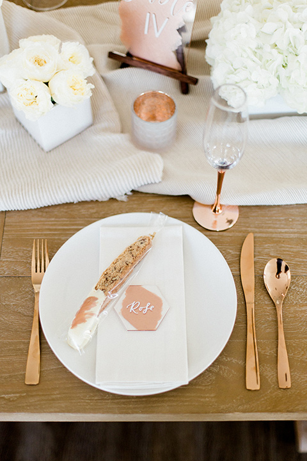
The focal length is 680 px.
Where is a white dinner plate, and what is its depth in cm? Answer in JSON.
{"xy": [86, 274], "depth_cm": 96.7}
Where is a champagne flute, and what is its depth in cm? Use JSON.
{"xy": [222, 151], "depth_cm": 99.1}
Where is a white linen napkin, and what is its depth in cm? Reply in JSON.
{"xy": [146, 346], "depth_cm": 90.0}
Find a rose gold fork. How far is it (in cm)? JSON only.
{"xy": [34, 333], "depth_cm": 92.2}
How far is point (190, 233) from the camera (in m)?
1.002
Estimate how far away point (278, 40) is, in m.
1.005
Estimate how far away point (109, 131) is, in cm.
111.3
